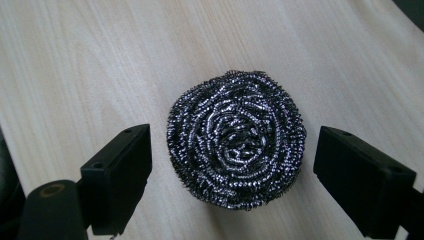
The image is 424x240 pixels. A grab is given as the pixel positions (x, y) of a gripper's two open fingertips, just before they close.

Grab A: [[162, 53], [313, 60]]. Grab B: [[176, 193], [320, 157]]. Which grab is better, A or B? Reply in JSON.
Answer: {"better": "B", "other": "slips"}

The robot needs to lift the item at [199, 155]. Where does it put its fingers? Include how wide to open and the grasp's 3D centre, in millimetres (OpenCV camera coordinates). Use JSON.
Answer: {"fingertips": [[160, 138], [315, 139]], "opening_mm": 79, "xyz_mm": [12, 10, 112]}

